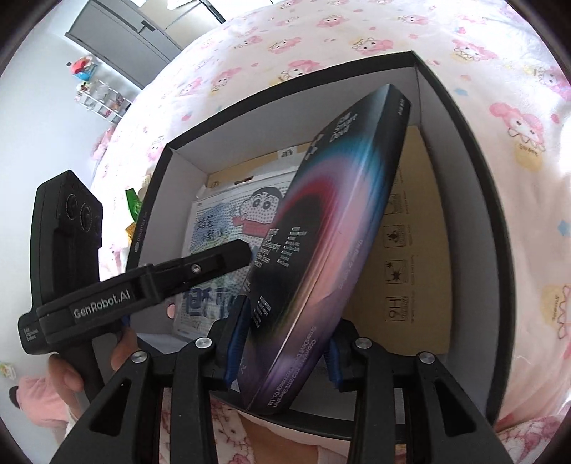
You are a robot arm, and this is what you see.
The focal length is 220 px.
the depth at the spot at (174, 244) (metres)?
=> Close to 0.245 m.
How far is the spot at (170, 357) from me, looking through this camera (metres)?
=> 0.070 m from the camera.
How far does the spot at (279, 156) lie from the point of view of this shot (metres)?
=> Close to 0.238 m.
At what distance from the camera does the spot at (344, 91) appear (metres)?
=> Approximately 0.151 m.
Depth estimate for the spot at (270, 120), please. Use metres.
=> That's 0.196 m.
